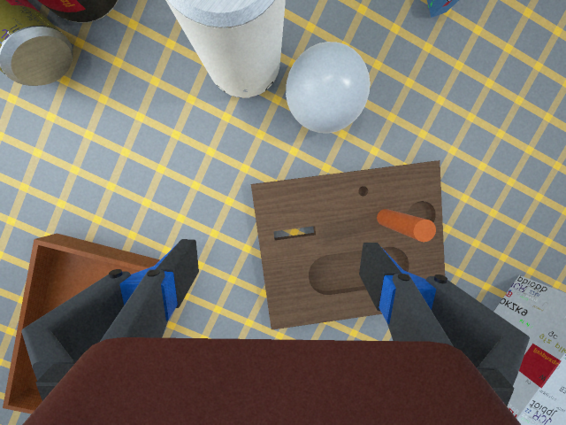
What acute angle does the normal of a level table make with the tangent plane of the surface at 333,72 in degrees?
84
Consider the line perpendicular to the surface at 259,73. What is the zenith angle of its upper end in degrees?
90
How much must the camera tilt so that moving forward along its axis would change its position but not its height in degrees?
82
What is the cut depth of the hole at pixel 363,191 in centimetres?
0.6
